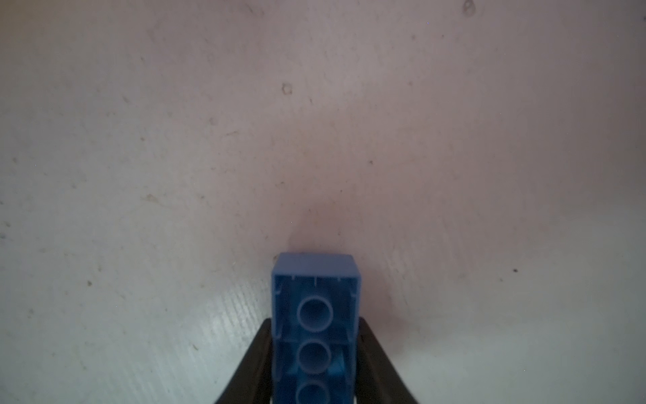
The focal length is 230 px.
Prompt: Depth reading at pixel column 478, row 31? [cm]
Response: That's 9.0 cm.

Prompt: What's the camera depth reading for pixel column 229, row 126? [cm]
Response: 9.5 cm from the camera.

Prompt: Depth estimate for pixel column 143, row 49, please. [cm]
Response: 9.3 cm from the camera.

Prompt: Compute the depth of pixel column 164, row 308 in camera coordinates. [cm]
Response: Roughly 10.7 cm from the viewpoint.

